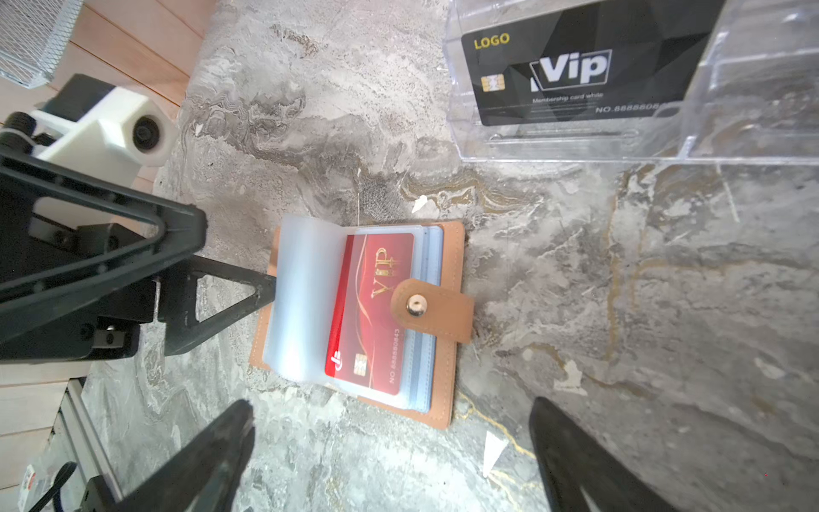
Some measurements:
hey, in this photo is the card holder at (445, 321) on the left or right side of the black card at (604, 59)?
left
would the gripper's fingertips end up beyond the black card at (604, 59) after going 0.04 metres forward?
No.
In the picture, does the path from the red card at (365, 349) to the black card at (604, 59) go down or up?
up
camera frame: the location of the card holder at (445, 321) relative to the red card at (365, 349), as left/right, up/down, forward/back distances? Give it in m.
0.041 to the right, 0.023 up, 0.035 back
